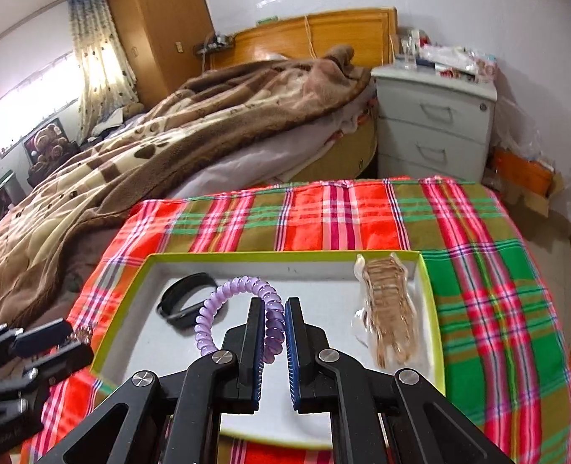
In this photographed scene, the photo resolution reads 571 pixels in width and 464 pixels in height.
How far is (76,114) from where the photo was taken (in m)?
1.560

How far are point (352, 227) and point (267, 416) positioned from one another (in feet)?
0.671

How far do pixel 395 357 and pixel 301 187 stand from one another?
0.840 ft

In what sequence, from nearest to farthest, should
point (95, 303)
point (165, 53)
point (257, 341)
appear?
point (257, 341) → point (95, 303) → point (165, 53)

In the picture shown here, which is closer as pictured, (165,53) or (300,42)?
(300,42)

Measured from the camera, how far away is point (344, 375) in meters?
0.067

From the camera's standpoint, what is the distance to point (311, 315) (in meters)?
0.210

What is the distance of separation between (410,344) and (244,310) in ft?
0.477

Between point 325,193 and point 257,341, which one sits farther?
point 325,193

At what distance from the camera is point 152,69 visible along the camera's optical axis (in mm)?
1495

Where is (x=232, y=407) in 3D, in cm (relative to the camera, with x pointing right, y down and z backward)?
(-1.5, 5.1, -6.2)

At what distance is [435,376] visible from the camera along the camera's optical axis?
131 millimetres

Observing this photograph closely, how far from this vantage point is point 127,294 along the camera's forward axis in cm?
22.3

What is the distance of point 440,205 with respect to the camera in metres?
0.277

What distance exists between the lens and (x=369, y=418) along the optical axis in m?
0.049

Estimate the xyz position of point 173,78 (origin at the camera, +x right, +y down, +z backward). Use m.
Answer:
(-0.811, -1.148, -1.535)

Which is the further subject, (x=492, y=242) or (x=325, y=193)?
(x=325, y=193)

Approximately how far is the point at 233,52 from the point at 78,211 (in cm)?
154.3

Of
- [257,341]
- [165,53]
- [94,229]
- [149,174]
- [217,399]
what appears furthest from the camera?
[165,53]

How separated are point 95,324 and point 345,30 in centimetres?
136.5

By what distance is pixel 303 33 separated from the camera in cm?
107.2

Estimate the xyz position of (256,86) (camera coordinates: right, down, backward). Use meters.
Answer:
(-0.115, -0.605, -0.951)

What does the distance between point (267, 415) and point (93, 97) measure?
2.651 metres
